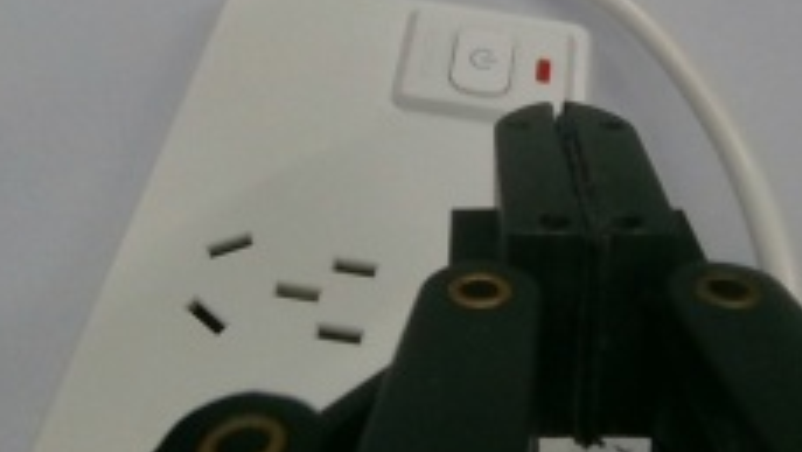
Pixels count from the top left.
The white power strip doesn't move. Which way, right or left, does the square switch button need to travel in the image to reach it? Left.
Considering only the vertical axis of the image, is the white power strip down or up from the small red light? Down.
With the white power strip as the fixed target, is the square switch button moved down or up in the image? Down.
